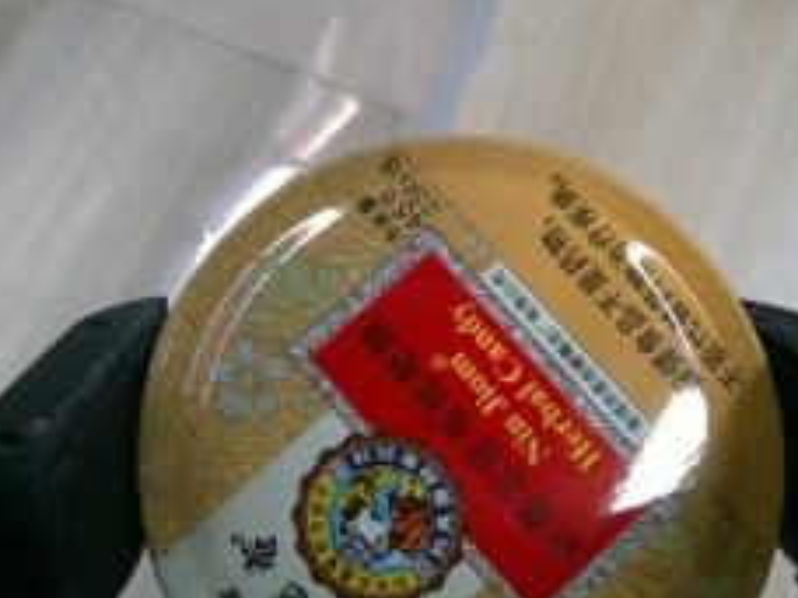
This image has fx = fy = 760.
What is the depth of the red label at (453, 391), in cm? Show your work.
True size ≈ 3.4 cm
Opposite edges: (375, 302), (596, 555)
Size in the image = √((596 - 375)² + (555 - 302)²) = 336 px
Depth = focal length · true size / size in the image = 760 · 3.4 / 336 = 7.7 cm
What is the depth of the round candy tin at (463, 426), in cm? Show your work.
True size ≈ 6.8 cm
Opposite edges: (141, 426), (778, 426)
Size in the image = 778 - 141 = 637 px
Depth = focal length · true size / size in the image = 760 · 6.8 / 637 = 8.1 cm
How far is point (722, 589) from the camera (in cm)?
7.8
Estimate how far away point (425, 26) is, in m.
0.28
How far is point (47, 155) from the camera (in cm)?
26.9
